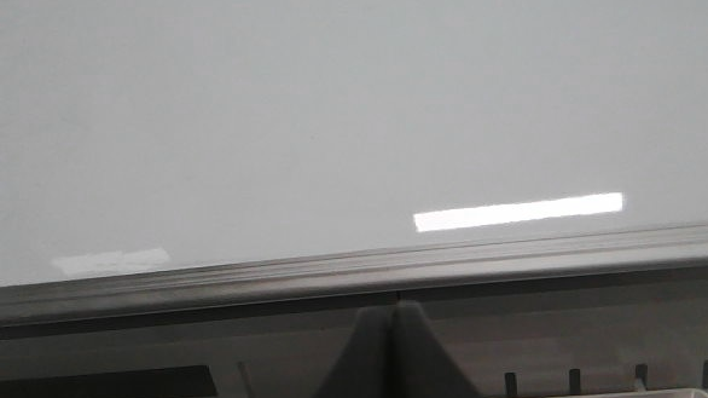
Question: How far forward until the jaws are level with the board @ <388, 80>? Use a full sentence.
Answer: The approach depth from the fingertips to the board @ <388, 80> is about 21.0 cm.

